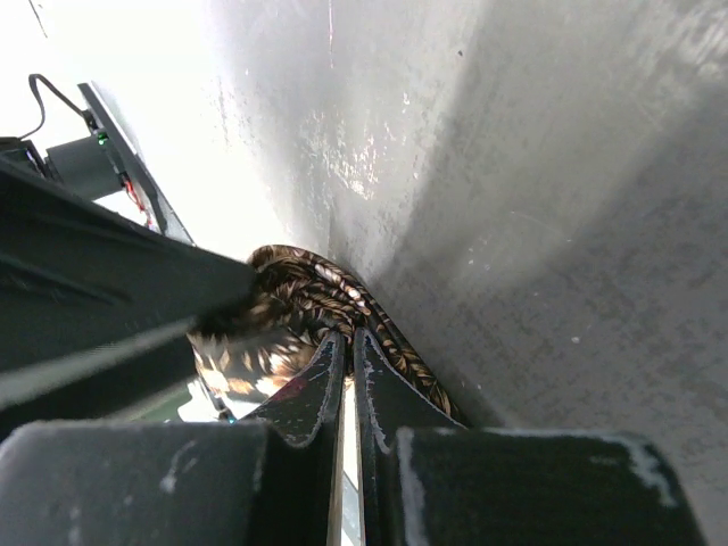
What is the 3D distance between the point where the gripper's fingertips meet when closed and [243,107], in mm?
88

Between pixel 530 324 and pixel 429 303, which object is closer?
pixel 530 324

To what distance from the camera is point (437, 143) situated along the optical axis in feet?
0.277

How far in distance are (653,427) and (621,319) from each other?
20mm

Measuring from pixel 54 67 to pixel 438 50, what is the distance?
2.615 feet

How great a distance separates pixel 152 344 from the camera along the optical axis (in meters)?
0.121

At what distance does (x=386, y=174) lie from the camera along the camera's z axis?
0.103m

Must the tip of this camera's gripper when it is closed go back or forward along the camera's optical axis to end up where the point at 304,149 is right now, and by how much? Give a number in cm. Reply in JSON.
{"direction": "back", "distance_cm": 1.8}

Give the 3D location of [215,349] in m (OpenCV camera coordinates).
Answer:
(-0.047, 0.023, 0.140)

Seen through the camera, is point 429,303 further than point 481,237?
Yes

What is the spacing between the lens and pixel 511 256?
0.082 metres

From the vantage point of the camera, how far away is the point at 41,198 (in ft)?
0.391

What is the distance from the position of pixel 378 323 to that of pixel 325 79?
6.9 centimetres

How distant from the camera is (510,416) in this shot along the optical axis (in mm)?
106

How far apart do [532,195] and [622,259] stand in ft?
0.055

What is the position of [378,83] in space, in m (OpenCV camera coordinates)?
(0.003, -0.039, 0.091)

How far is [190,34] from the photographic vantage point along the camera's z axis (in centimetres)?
16.5

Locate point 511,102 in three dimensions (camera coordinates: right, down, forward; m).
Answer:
(0.022, -0.026, 0.067)

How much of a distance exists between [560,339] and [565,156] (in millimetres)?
34

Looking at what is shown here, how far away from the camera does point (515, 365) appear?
0.095 m

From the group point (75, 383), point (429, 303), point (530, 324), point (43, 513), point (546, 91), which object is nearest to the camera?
point (43, 513)

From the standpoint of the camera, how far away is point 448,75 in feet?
0.246

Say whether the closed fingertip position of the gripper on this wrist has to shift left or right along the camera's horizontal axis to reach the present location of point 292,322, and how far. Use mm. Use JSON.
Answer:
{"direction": "left", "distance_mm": 18}

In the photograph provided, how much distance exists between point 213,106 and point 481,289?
0.466 feet

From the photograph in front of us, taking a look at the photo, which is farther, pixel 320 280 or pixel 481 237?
pixel 320 280

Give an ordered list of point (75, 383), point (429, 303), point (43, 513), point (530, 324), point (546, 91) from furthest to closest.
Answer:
point (75, 383)
point (429, 303)
point (530, 324)
point (546, 91)
point (43, 513)

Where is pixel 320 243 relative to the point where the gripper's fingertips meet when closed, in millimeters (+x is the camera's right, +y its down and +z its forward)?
(-11, -31, 5)
